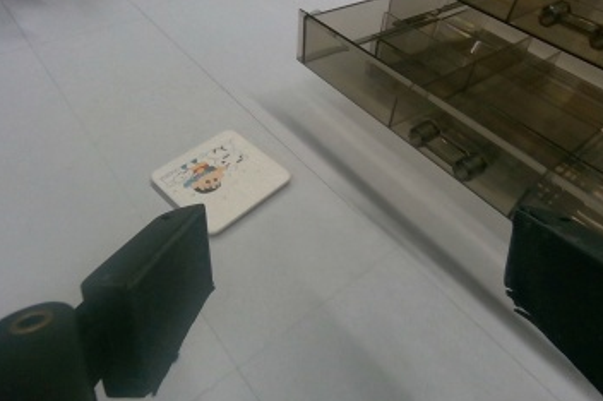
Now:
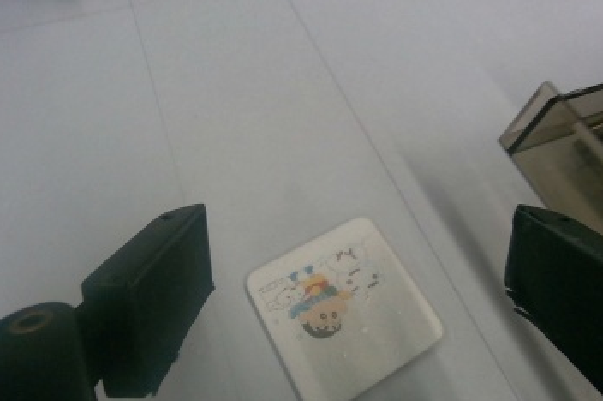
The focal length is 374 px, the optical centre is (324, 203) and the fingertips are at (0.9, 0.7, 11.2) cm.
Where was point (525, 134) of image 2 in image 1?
[303, 45]
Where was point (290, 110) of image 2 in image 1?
[168, 86]
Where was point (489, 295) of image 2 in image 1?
[319, 155]
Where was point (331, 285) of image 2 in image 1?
[211, 165]
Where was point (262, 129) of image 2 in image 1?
[150, 99]
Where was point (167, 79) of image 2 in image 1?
[69, 84]
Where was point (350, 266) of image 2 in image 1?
[222, 154]
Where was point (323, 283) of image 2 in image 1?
[205, 165]
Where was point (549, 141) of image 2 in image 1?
[330, 54]
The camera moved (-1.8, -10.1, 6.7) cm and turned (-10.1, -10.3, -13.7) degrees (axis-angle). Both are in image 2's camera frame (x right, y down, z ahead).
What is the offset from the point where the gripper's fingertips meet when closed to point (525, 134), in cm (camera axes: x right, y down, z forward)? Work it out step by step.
In image 1: (303, 45)
Lens distortion: small
Without the rotation = (303, 45) rotated by (10.1, 10.3, 13.7) degrees = (422, -35)
Parallax in y = -35 − 134 = -169 px
Pixels from centre = -35 − 203 = -238 px
Depth = (focal length × move down − pixels from centre × move ahead) ÷ parallax = (374 × (-10.1) − (-238) × 6.7) ÷ (-169) = (-3777.4 − (-1594.6)) ÷ (-169) = -2182.8 ÷ (-169) = 12.9 cm
Right of the camera = (x − centre x) × depth ÷ focal length = (525 − 324) × 12.9 ÷ 374 = 6.9 cm
Down from the camera = (y − centre y) × depth ÷ focal length = (134 − 203) × 12.9 ÷ 374 = -2.4 cm
Offset = (right, down, depth) − fingertips = (6.9, -2.4, 12.9) − (0.9, 0.7, 11.2) = (6.0, -3.1, 1.7) cm
If I closed now, would that point be between the fingertips? no
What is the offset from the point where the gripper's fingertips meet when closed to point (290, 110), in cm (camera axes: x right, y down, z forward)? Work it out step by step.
In image 1: (168, 86)
Lens distortion: small
Without the rotation = (168, 86) rotated by (10.1, 10.3, 13.7) degrees = (273, -10)
Parallax in y = -10 − 110 = -120 px
Pixels from centre = -10 − 203 = -213 px
Depth = (focal length × move down − pixels from centre × move ahead) ÷ parallax = (374 × (-10.1) − (-213) × 6.7) ÷ (-120) = (-3777.4 − (-1427.1)) ÷ (-120) = -2350.3 ÷ (-120) = 19.6 cm
Right of the camera = (x − centre x) × depth ÷ focal length = (290 − 324) × 19.6 ÷ 374 = -1.8 cm
Down from the camera = (y − centre y) × depth ÷ focal length = (110 − 203) × 19.6 ÷ 374 = -4.9 cm
Offset = (right, down, depth) − fingertips = (-1.8, -4.9, 19.6) − (0.9, 0.7, 11.2) = (-2.7, -5.6, 8.4) cm
If I closed now, would that point be between the fingertips? no
